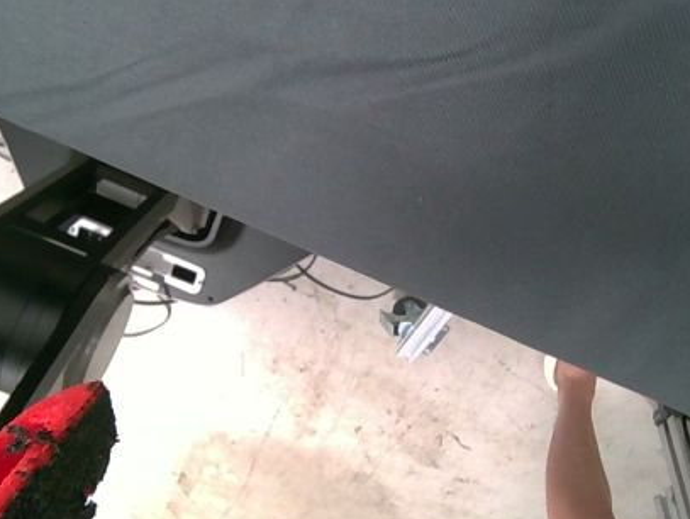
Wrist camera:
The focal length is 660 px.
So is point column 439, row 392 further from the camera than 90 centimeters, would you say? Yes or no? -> Yes
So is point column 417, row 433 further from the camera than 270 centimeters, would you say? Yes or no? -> No
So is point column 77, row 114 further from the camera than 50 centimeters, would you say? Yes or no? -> No
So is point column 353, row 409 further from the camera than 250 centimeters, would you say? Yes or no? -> No
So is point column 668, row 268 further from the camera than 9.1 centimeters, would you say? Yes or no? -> Yes
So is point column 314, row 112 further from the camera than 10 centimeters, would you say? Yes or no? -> Yes
